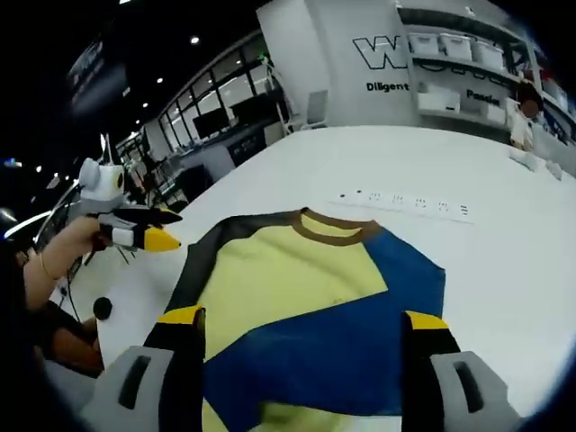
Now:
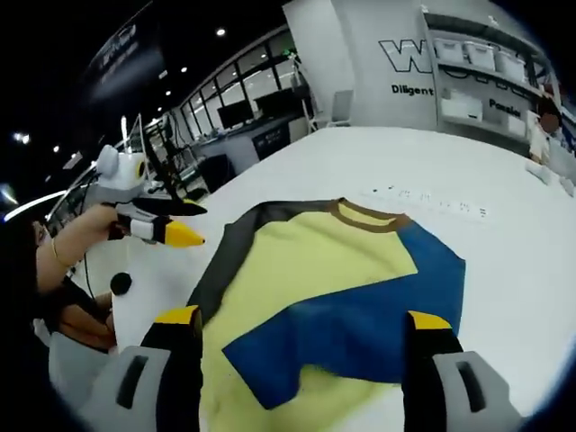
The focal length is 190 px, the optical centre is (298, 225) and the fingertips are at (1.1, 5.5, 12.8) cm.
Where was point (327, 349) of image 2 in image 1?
[288, 378]
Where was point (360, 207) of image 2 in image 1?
[325, 217]
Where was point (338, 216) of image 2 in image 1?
[301, 229]
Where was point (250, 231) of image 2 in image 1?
[212, 251]
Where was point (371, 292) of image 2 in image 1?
[335, 315]
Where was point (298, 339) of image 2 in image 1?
[258, 368]
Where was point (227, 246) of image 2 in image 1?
[190, 268]
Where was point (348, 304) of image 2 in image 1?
[310, 329]
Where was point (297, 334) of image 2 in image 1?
[257, 363]
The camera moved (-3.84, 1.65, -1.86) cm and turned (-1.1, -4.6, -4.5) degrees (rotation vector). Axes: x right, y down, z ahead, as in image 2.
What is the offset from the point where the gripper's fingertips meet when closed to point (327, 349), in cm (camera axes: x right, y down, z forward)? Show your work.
Match in image 1: (288, 378)
Lens distortion: too large to triangulate
Depth by eye ≈ 15.2 cm
Right of the camera ≈ 2.7 cm
Down from the camera ≈ 11.8 cm
From the fingertips = (right, down, depth) − fingertips = (2.7, 11.8, 15.2) − (1.1, 5.5, 12.8) = (1.6, 6.3, 2.4) cm
Would closing now pinch that exact spot? no
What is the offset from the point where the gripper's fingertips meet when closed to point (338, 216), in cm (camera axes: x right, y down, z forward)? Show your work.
Match in image 1: (301, 229)
Lens distortion: small
Corrected for the turn = (301, 229) rotated by (1.1, 4.6, 4.5) degrees = (316, 226)
Disparity in x = 316 − 338 = -22 px
Pixels from centre = 316 − 298 = 18 px
Depth = (focal length × move right − pixels from centre × move ahead) / disparity = (190 × (-3.84) − 18 × (-1.86)) / (-22) = (-729.6 − (-33.48)) / (-22) = -696.12 / (-22) = 31.6 cm
Right of the camera = (x − centre x) × depth / focal length = (338 − 298) × 31.6 / 190 = 6.7 cm
Down from the camera = (y − centre y) × depth / focal length = (216 − 225) × 31.6 / 190 = -1.5 cm
From the fingertips = (right, down, depth) − fingertips = (6.7, -1.5, 31.6) − (1.1, 5.5, 12.8) = (5.6, -7.0, 18.8) cm
Would closing now pinch that exact spot? no
